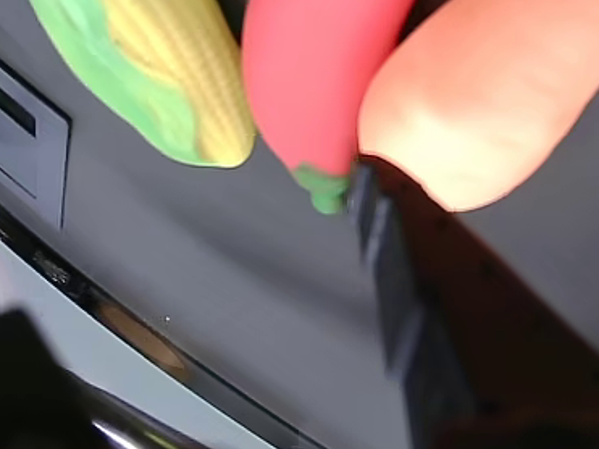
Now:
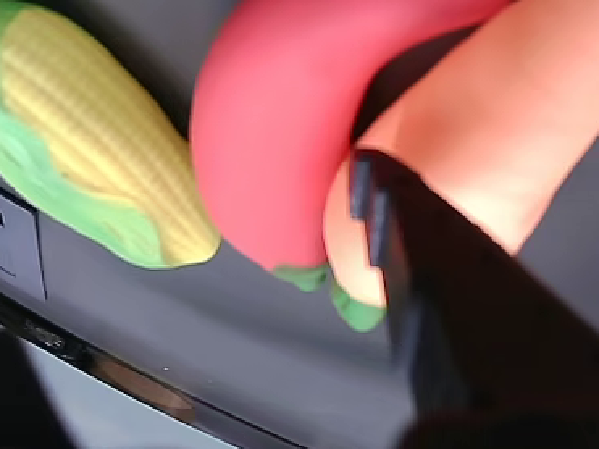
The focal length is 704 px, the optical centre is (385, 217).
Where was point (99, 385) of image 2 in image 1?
[99, 328]
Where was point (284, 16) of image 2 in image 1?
out of view
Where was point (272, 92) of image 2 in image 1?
out of view
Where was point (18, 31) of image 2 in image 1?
out of view
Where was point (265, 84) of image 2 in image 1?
out of view
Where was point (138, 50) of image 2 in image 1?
out of view
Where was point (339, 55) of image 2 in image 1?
out of view
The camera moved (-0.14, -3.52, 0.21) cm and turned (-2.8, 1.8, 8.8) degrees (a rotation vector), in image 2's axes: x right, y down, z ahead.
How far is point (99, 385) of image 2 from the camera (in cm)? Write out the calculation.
In image 1: (99, 328)
Lens distortion: too large to triangulate
Depth ~ 49.8 cm
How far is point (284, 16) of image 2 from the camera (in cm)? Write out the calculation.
In image 1: out of view, so can't triangulate
Depth ~ 13.4 cm
